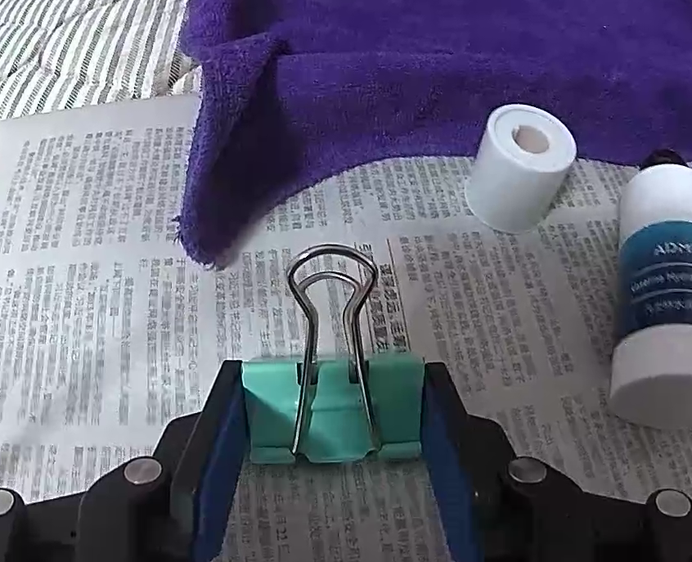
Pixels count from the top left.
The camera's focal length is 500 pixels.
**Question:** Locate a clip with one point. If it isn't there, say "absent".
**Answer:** <334, 408>

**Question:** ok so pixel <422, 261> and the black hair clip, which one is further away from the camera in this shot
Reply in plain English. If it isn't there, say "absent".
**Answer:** absent

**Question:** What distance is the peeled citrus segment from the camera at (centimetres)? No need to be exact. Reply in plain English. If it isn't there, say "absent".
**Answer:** absent

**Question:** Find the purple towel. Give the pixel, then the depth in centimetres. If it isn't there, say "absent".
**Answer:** <465, 24>, 21 cm

